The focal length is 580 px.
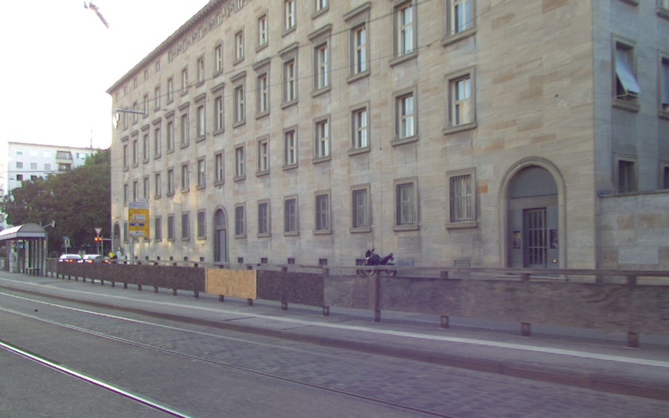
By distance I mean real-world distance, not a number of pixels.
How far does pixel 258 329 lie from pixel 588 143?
15.8 metres

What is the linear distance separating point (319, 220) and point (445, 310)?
2442 cm

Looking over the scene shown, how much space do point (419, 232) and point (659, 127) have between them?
10.2 metres

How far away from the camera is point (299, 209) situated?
117 feet

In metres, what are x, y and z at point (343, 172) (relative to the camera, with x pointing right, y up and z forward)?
(0.40, 1.93, 32.47)

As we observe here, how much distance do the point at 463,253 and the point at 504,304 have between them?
16.6m

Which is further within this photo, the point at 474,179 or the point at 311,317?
the point at 474,179

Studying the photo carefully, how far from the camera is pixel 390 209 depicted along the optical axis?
29.3 m

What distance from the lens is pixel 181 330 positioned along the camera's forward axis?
11.0 meters

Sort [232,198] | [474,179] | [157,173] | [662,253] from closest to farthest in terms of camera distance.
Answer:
[662,253], [474,179], [232,198], [157,173]

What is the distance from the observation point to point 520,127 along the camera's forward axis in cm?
2367

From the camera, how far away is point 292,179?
1433 inches

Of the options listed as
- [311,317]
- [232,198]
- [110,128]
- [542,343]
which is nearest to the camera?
[542,343]

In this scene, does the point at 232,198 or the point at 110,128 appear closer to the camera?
the point at 232,198

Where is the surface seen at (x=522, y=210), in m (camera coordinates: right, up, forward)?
(7.28, -0.08, 23.72)

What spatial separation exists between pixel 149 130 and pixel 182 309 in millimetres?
47145

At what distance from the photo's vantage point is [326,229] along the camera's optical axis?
33.9 meters

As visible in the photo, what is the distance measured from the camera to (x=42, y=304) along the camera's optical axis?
17.8m

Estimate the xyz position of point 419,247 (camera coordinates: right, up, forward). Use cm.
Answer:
(389, -174, 2761)

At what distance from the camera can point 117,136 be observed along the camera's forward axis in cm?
6591

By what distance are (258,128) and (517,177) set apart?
20717 millimetres

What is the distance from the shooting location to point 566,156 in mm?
22120

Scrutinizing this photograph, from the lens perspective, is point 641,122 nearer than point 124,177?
Yes
